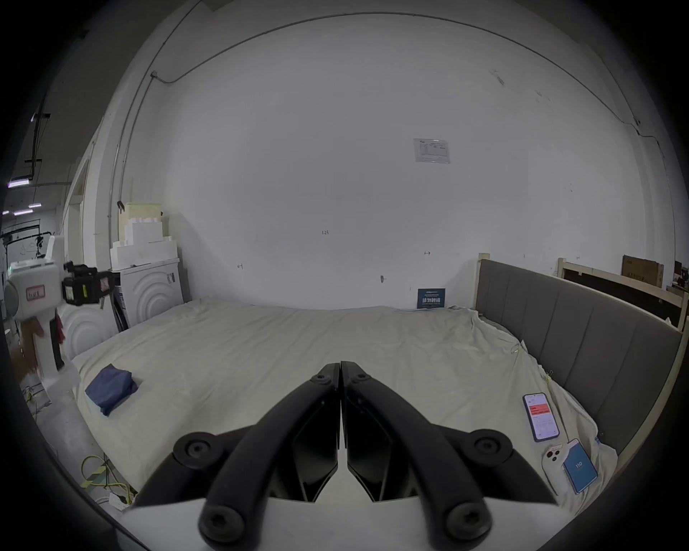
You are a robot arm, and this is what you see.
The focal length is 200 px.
Between the surface at x=412, y=437 and the surface at x=375, y=375, the distance is 59.9cm.
Measured from the camera, the surface at x=375, y=375 is 58.3cm away.
The offset in depth of the surface at x=397, y=182 relative to the surface at x=412, y=437 is 103.7cm.
Along the camera's viewing axis, the surface at x=480, y=200 is 101.6cm out.
The distance between the lens and the surface at x=402, y=410 is 6.1cm.
Between the surface at x=202, y=267 and the surface at x=278, y=189, the nearer to the camera turns out to be the surface at x=278, y=189.
